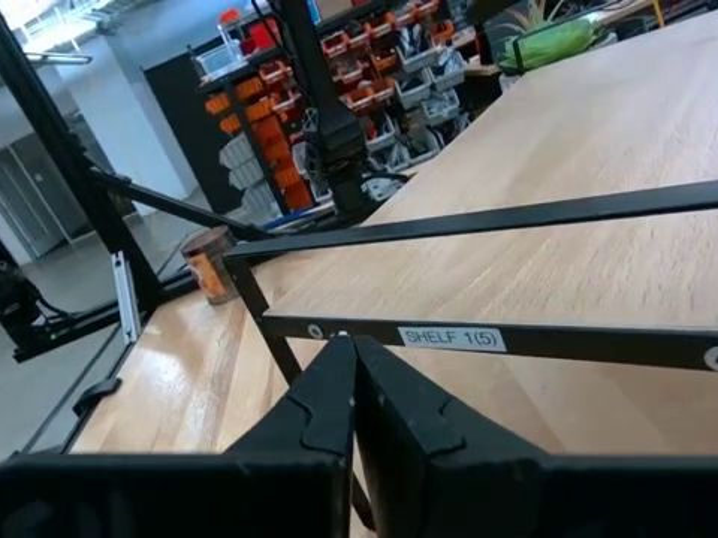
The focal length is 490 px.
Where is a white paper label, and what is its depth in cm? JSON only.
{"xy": [473, 338], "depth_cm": 15.6}
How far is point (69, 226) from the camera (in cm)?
546.7
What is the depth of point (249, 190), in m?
3.48
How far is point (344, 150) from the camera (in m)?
0.71
